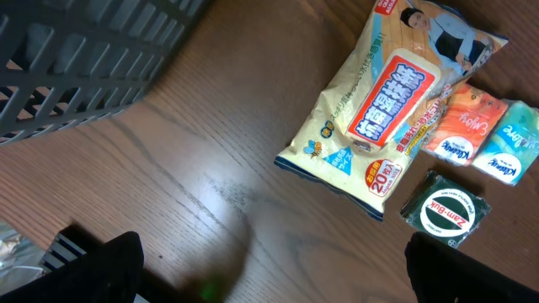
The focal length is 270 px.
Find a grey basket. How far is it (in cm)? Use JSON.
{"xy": [87, 49], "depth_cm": 16.6}
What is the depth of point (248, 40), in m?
0.301
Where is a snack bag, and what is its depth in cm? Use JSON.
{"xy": [419, 50], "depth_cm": 23.9}
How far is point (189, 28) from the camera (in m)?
0.278
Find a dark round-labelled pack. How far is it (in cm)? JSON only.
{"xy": [444, 210], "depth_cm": 28.8}
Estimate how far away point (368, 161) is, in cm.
27.7
